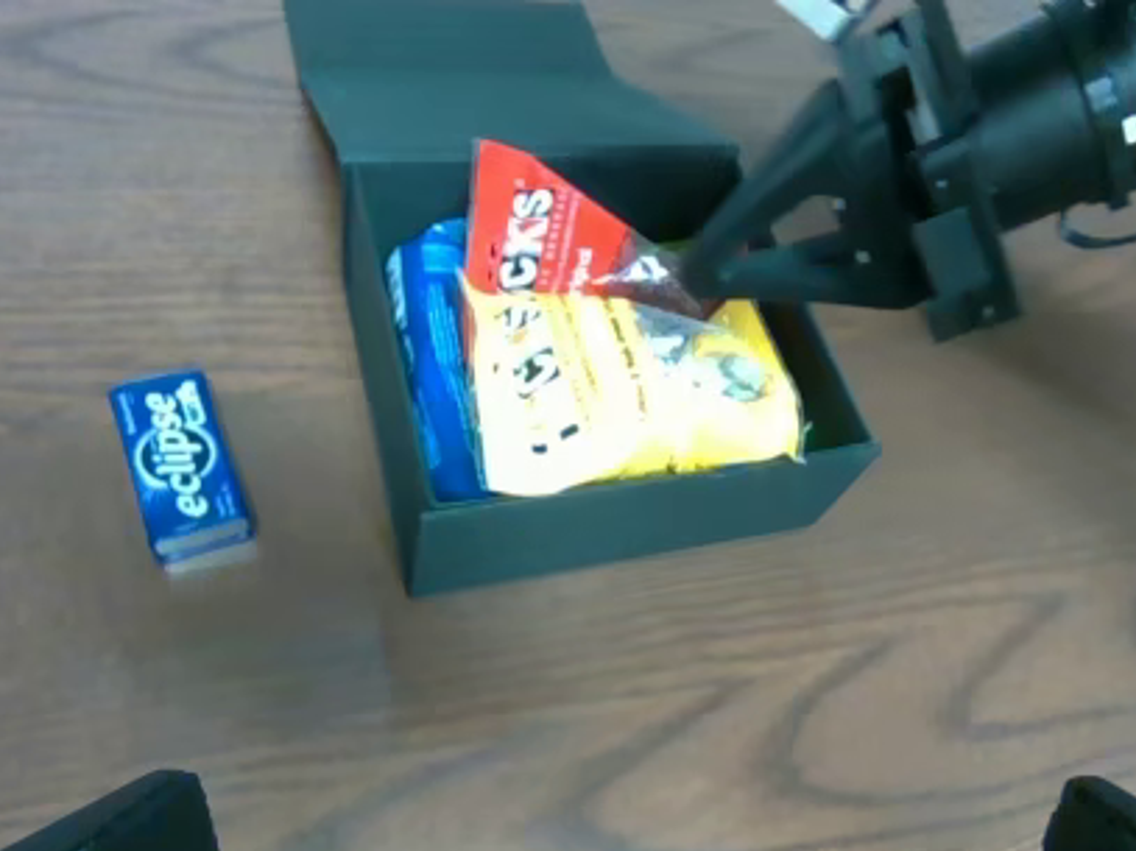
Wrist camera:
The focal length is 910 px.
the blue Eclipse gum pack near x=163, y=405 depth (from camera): 38.2 cm
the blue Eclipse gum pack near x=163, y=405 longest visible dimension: 8.3 cm
